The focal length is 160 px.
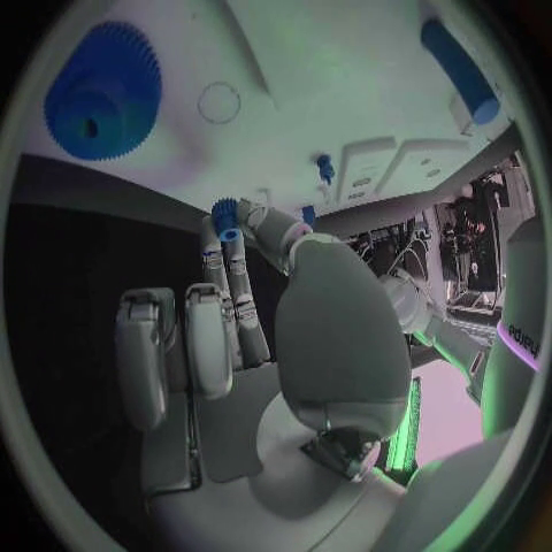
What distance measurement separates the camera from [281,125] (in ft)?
0.288

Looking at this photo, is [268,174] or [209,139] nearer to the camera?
[209,139]

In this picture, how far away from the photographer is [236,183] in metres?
0.143

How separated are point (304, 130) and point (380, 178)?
136 mm

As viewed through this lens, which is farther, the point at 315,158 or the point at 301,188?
the point at 301,188

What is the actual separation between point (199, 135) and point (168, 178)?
4.8cm

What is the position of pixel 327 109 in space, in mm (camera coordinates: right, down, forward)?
(36, -86, 75)

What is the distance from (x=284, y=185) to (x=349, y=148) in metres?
0.078

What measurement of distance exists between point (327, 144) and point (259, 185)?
7.8cm

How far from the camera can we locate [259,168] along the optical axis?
5.07 inches

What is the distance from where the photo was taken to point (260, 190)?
0.166 m

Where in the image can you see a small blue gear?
(224, 217)

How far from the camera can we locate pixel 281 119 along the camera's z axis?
8.2 centimetres

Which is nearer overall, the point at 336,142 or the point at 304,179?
the point at 336,142

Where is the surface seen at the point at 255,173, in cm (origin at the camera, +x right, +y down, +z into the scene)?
(-1.5, -7.8, 13.5)

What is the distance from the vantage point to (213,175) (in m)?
0.121

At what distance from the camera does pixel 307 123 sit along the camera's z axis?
0.087 m

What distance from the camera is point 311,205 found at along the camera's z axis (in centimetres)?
23.2
